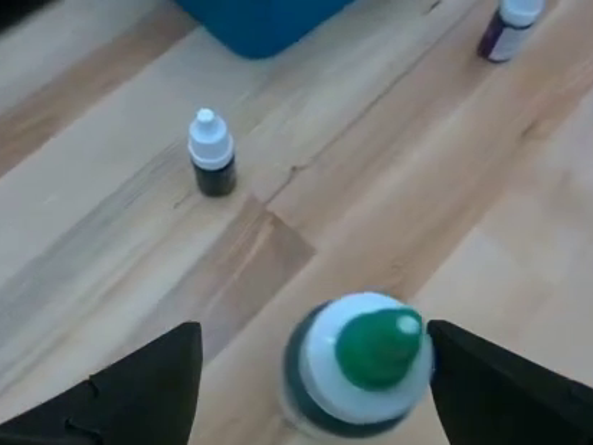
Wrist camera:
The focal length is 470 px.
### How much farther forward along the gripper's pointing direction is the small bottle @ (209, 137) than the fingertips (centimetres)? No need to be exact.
Roughly 9 centimetres.

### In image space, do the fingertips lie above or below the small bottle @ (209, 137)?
The fingertips appear below the small bottle @ (209, 137) in the photo.

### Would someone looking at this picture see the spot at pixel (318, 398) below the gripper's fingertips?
Yes.

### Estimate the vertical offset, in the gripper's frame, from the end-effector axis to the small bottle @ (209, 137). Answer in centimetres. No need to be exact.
Shift 4 centimetres up.

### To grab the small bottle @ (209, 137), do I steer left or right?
It's left for the small bottle @ (209, 137).

